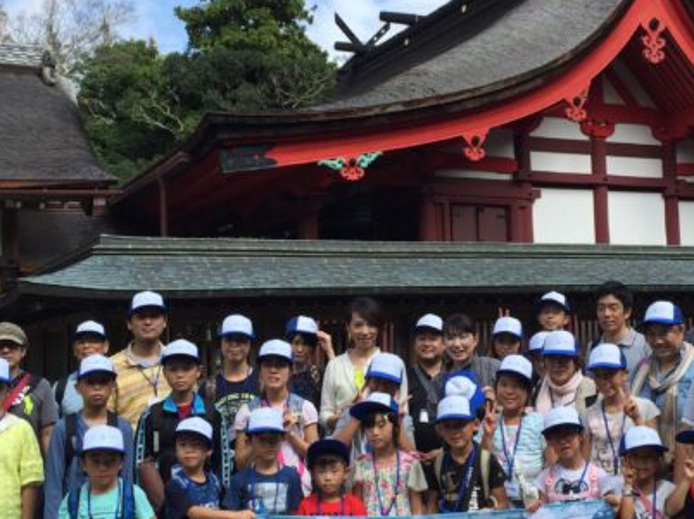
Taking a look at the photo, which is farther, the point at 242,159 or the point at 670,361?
the point at 242,159

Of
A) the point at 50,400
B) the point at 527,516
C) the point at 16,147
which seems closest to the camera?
the point at 527,516

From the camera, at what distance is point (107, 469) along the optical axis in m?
4.28

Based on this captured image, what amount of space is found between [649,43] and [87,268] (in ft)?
28.8

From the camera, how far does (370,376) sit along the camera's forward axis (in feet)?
15.3

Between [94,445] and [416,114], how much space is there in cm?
829

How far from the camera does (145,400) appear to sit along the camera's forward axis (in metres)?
5.00

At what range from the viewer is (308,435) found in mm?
4848

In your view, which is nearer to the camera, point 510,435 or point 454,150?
point 510,435

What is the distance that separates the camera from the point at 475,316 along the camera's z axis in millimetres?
10598

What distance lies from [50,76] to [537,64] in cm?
1041

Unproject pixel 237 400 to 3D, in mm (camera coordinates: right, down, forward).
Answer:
(-577, 753, 5005)

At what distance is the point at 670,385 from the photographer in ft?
15.1

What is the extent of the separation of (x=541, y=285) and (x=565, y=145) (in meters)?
4.29

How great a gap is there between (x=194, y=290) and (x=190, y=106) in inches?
791

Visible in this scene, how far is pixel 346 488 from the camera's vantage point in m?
4.56

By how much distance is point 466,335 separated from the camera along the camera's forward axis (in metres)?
5.29

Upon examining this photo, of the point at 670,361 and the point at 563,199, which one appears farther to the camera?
the point at 563,199

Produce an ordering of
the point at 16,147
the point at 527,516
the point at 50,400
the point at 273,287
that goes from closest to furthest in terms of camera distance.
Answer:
the point at 527,516
the point at 50,400
the point at 273,287
the point at 16,147

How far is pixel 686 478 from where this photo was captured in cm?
398

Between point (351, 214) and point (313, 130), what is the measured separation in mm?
2986

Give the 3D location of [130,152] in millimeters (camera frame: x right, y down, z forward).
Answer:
(-6683, -3333, 29482)

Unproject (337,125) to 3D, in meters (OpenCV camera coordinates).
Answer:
(-0.11, -1.64, 11.29)
